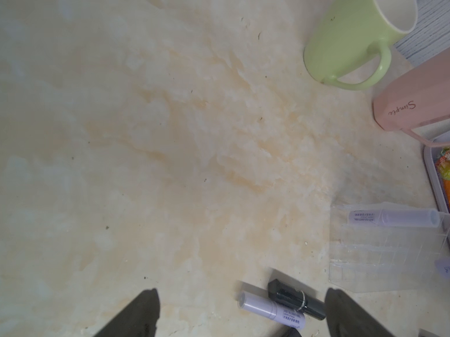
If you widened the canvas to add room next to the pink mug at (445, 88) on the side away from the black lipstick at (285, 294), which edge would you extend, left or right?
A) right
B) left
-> A
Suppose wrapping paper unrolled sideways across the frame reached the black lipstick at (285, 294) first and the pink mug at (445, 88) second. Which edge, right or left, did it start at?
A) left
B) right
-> A
